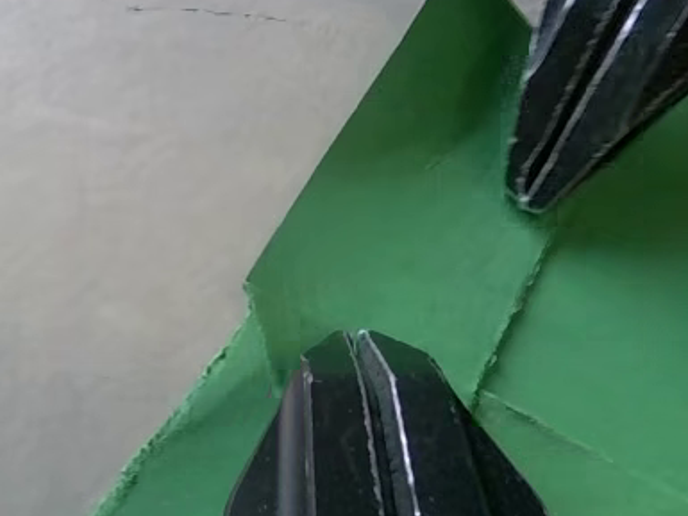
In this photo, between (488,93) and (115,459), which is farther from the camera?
(488,93)

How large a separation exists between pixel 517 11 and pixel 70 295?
0.099 m

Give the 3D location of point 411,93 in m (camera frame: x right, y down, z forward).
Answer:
(0.012, -0.030, 0.131)

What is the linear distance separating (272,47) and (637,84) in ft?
0.230

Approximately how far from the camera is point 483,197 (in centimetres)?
12.2

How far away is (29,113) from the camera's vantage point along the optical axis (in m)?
0.130

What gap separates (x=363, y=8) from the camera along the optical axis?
0.496ft

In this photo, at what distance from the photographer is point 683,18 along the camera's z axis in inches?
4.05

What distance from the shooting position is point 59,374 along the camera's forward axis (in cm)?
10.2

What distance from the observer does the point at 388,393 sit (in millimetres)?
73

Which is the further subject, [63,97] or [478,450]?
[63,97]

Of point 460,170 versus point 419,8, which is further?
point 419,8

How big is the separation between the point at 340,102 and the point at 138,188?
0.041 meters

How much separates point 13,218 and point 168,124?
33 millimetres

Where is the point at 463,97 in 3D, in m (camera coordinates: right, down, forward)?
(0.022, -0.029, 0.133)

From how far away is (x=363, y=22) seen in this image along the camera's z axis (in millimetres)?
149

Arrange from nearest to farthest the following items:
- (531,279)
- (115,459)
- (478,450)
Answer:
(478,450)
(115,459)
(531,279)

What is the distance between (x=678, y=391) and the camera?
107 millimetres

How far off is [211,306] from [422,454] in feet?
0.177

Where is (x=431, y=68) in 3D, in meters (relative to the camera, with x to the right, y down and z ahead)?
(0.016, -0.035, 0.135)

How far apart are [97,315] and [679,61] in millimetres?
94

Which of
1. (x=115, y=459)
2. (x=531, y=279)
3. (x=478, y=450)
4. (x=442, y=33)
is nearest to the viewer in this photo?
(x=478, y=450)

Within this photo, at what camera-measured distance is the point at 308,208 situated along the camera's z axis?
0.117 metres
